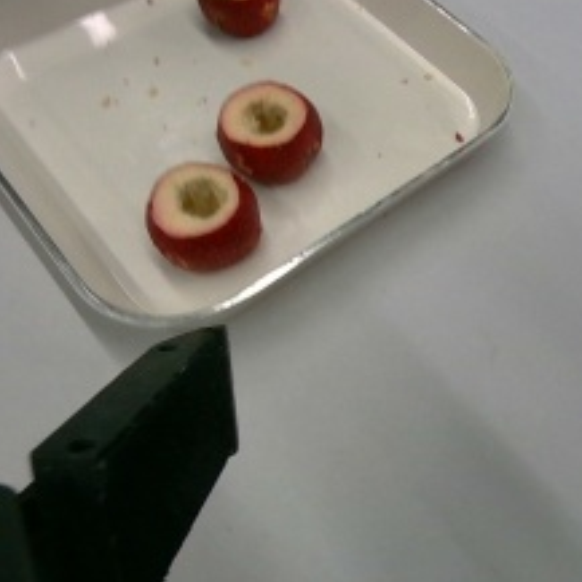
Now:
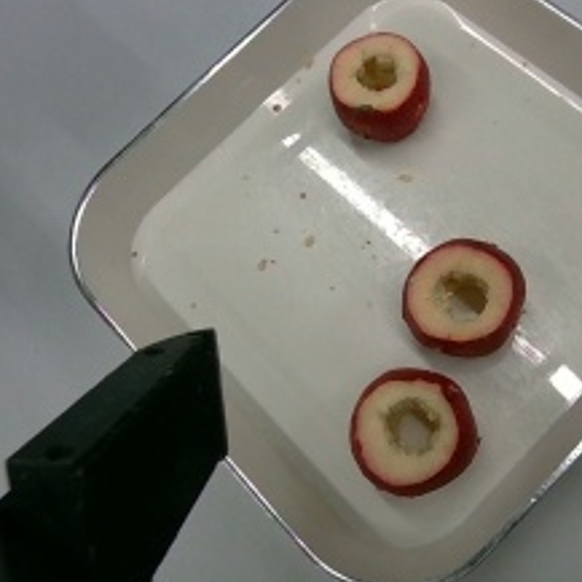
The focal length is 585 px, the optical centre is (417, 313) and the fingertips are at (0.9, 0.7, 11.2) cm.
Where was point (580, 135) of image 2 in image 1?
[392, 59]
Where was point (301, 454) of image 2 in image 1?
[95, 232]
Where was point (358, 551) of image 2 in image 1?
[115, 294]
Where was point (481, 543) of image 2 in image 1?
[238, 290]
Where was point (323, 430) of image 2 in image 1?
[124, 223]
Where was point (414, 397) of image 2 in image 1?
[208, 177]
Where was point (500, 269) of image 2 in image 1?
[299, 101]
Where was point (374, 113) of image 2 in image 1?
out of view
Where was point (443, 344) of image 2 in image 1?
[243, 154]
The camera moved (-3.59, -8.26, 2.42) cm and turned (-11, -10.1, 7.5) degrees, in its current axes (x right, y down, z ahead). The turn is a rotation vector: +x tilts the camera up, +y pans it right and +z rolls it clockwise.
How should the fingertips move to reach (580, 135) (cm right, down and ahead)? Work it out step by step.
Same point in image 1: (392, 59)
Lens distortion: small
Corrected for the turn = (392, 59) rotated by (11, 10.1, -7.5) degrees = (454, -90)
Shift in y = -90 − 135 = -225 px
Pixels from centre = -90 − 313 = -403 px
Depth = (focal length × move down − pixels from centre × move ahead) ÷ shift = (585 × (-8.26) − (-403) × 2.42) ÷ (-225) = (-4832.1 − (-975.26)) ÷ (-225) = -3856.84 ÷ (-225) = 17.1 cm
Right of the camera = (x − centre x) × depth ÷ focal length = (580 − 417) × 17.1 ÷ 585 = 4.8 cm
Down from the camera = (y − centre y) × depth ÷ focal length = (135 − 313) × 17.1 ÷ 585 = -5.2 cm
From the fingertips = (right, down, depth) − fingertips = (4.8, -5.2, 17.1) − (0.9, 0.7, 11.2) = (3.9, -5.9, 5.9) cm
Would the fingertips close on that exact spot? no
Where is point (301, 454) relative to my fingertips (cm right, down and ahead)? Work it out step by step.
Same point in image 1: (95, 232)
Lens distortion: small
Corrected for the turn = (95, 232) rotated by (11, 10.1, -7.5) degrees = (195, 160)
Shift in y = 160 − 454 = -294 px
Pixels from centre = 160 − 313 = -153 px
Depth = (focal length × move down − pixels from centre × move ahead) ÷ shift = (585 × (-8.26) − (-153) × 2.42) ÷ (-294) = (-4832.1 − (-370.26)) ÷ (-294) = -4461.84 ÷ (-294) = 15.2 cm
Right of the camera = (x − centre x) × depth ÷ focal length = (301 − 417) × 15.2 ÷ 585 = -3.0 cm
Down from the camera = (y − centre y) × depth ÷ focal length = (454 − 313) × 15.2 ÷ 585 = 3.7 cm
From the fingertips = (right, down, depth) − fingertips = (-3.0, 3.7, 15.2) − (0.9, 0.7, 11.2) = (-3.9, 3.0, 4.0) cm
Would the fingertips close on that exact spot? no
